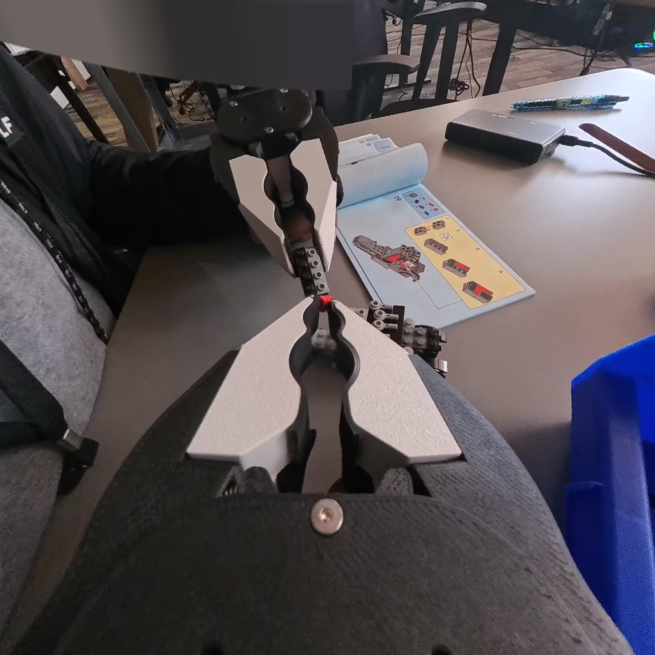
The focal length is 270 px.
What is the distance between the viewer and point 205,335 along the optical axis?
0.831 ft

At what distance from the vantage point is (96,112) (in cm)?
309.0

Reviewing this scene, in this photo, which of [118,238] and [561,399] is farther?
[118,238]

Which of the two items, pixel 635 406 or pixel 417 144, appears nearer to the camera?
pixel 635 406

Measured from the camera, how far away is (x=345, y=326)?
0.11 meters

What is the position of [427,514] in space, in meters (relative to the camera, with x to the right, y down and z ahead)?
(0.019, 0.035, 0.051)

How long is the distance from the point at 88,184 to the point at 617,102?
2.262ft

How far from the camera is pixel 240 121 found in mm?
205

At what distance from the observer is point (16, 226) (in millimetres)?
191

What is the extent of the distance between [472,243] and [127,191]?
1.216 feet

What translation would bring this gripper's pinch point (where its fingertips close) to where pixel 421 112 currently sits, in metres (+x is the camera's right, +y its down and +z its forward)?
(0.157, -0.343, 0.304)

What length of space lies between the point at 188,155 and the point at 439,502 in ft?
1.20

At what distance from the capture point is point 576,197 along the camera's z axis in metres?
0.29

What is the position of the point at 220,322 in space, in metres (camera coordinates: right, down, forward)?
(-0.101, -0.005, 0.260)

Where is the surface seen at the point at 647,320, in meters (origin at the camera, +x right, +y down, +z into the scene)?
(0.237, -0.005, 0.204)

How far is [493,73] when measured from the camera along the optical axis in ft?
5.17

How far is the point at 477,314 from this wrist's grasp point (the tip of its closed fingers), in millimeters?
146

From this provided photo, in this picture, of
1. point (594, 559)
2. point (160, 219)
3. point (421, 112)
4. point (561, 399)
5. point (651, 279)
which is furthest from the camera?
point (421, 112)

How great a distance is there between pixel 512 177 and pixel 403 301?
0.754 ft

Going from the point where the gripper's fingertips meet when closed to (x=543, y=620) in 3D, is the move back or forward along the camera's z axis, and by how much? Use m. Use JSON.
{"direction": "back", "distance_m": 0.113}

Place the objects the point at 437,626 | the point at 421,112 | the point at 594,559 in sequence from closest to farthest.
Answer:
the point at 437,626
the point at 594,559
the point at 421,112

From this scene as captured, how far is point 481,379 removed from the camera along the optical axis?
197 mm

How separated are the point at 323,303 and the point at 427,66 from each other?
1.43 m

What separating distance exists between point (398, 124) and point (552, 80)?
131.03 inches

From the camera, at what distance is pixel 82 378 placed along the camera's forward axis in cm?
22.0

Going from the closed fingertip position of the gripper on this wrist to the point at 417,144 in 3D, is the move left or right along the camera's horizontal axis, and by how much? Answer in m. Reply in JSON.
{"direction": "right", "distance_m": 0.106}
